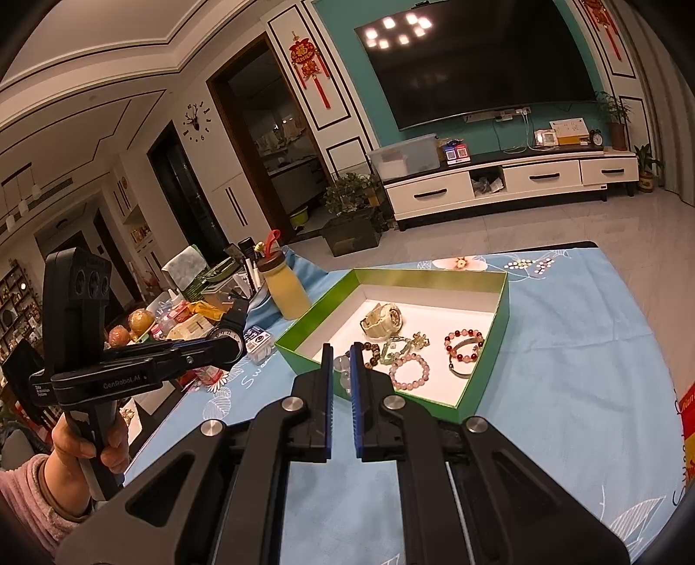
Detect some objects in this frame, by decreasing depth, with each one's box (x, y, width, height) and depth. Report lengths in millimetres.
- green potted plant: [321, 172, 60, 84], 1857 mm
- clear plastic storage bin: [368, 133, 72, 48], 1564 mm
- yellow bottle: [257, 251, 54, 69], 544 mm
- small white box: [244, 326, 31, 39], 468 mm
- green box: [276, 269, 233, 153], 410 mm
- cream wristwatch: [360, 303, 43, 36], 385 mm
- red bead bracelet: [444, 329, 41, 42], 331 mm

